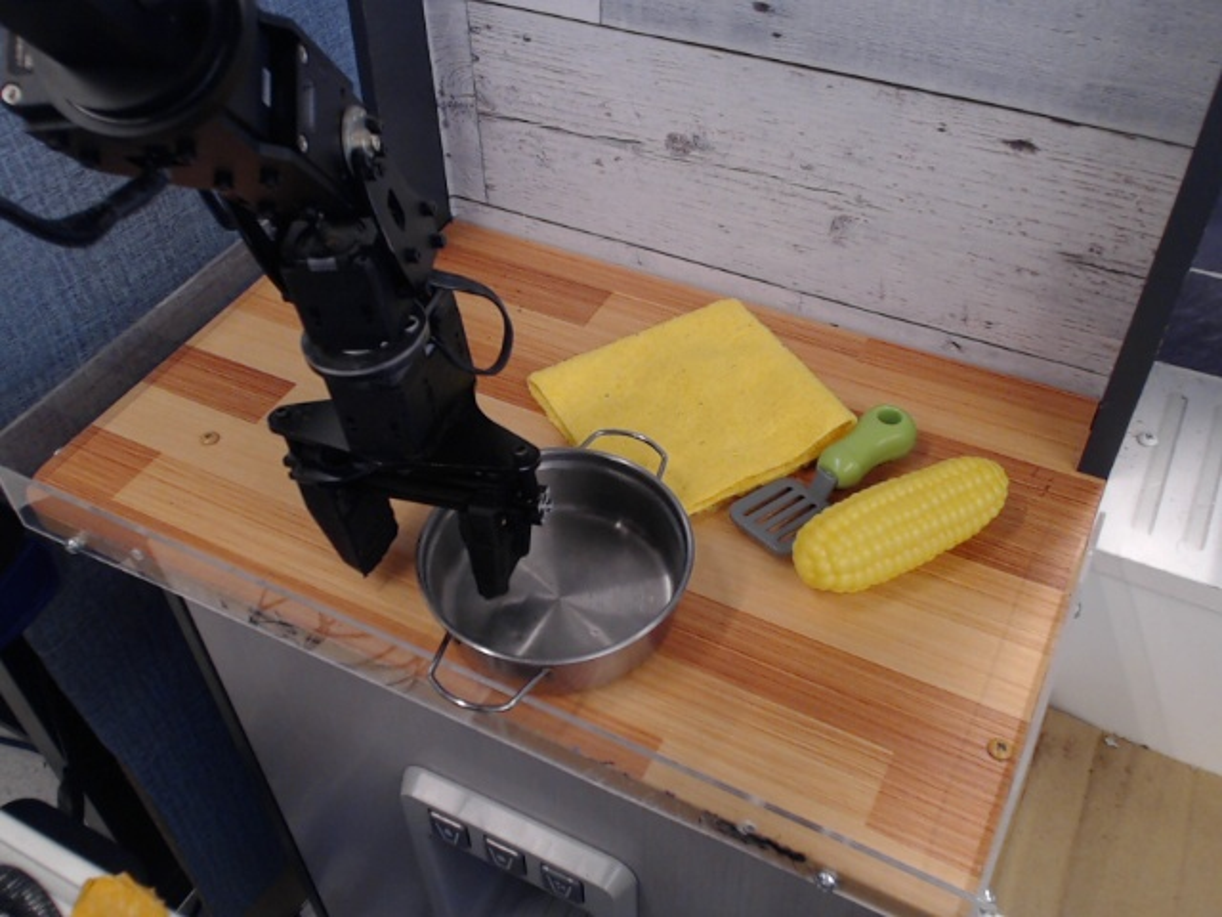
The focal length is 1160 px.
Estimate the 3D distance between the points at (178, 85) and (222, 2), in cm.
1.9
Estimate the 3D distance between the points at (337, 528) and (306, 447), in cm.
3.2
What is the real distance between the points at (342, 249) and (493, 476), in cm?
9.4
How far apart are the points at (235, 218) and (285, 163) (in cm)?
5.5
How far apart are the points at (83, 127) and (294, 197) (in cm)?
6.9
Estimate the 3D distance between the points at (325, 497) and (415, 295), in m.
0.094
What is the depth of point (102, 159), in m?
0.272
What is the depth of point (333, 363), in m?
0.351
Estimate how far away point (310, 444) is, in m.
0.412
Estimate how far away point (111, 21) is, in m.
0.209
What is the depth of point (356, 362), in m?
0.350
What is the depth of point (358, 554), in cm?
43.1
